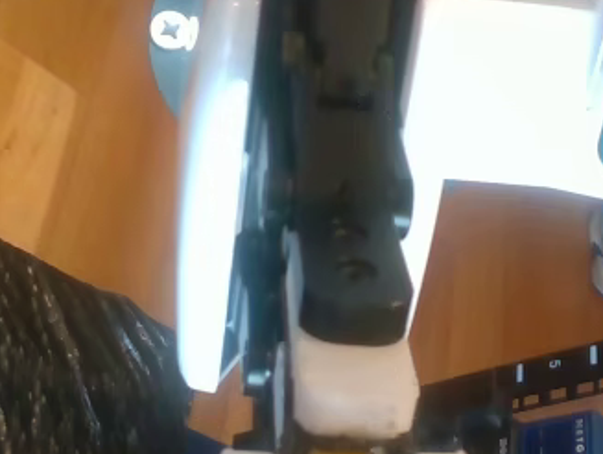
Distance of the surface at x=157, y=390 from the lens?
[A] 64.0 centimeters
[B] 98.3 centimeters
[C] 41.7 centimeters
[A]
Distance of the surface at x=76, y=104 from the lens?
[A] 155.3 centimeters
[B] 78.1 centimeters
[B]
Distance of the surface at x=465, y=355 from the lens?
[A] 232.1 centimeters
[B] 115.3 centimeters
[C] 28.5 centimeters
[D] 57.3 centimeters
[A]
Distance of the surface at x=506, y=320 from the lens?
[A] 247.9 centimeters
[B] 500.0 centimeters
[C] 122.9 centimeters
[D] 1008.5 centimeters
[A]
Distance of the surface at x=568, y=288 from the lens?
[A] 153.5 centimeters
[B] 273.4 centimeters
[B]
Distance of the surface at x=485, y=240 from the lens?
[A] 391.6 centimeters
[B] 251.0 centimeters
[B]
